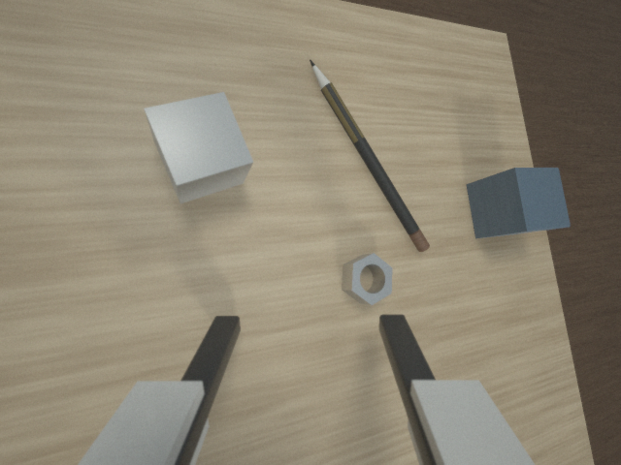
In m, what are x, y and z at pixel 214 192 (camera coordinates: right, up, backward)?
(-0.051, 0.021, -0.167)

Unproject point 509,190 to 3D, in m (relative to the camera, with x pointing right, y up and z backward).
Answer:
(0.126, 0.027, -0.198)

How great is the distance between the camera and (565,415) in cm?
23.2

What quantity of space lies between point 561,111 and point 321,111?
228.8 cm

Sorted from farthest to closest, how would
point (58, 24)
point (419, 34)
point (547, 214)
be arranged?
point (419, 34) > point (547, 214) > point (58, 24)

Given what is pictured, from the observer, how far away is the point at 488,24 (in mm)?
1721

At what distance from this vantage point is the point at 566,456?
22.7 centimetres

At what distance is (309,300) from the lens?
0.582 ft

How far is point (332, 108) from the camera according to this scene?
0.196 meters

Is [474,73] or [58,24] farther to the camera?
[474,73]

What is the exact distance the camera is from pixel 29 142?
0.468 feet

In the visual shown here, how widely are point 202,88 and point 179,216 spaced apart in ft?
0.240

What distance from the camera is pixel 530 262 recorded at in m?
0.242

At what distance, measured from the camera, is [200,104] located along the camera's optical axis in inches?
5.39

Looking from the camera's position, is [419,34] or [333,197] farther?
[419,34]

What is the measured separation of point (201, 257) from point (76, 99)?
97 mm

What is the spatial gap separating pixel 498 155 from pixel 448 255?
9.7cm
